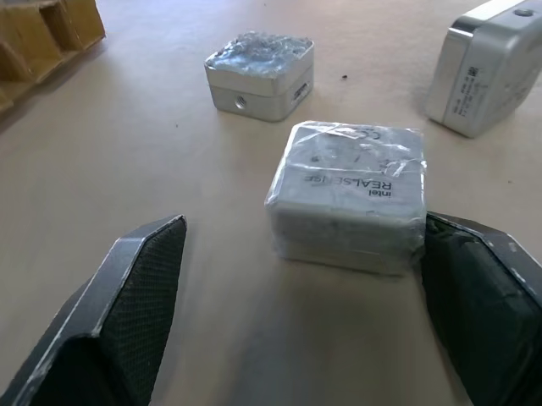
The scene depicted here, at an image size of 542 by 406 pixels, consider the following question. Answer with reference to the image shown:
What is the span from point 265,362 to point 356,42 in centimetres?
19.1

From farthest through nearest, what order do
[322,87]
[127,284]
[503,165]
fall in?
1. [322,87]
2. [503,165]
3. [127,284]

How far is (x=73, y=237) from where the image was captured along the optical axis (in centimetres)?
11.5

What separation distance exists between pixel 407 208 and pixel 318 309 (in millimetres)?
36

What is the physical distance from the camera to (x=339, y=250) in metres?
0.094

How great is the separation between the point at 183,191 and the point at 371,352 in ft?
0.275

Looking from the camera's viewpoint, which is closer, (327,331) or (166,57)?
(327,331)

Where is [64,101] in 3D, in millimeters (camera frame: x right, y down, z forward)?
(-115, -57, 189)

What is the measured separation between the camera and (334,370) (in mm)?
80

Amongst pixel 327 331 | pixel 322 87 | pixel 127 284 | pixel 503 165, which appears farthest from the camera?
pixel 322 87

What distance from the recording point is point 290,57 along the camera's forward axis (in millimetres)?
146

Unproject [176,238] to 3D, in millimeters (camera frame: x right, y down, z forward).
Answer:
(-25, 10, 92)

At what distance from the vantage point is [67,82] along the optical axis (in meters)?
0.206

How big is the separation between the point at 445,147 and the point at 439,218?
2.29 inches

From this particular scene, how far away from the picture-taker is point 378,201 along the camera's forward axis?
85mm

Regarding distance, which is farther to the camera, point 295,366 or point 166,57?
point 166,57

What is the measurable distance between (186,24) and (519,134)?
23.4cm

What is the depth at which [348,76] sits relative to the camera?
0.176 m

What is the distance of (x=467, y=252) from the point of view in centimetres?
7.0

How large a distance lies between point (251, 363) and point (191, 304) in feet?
0.078

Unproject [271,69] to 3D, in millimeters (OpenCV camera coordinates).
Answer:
(2, -56, 140)

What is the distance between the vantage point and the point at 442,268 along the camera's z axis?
3.13 inches

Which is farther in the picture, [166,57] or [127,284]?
[166,57]
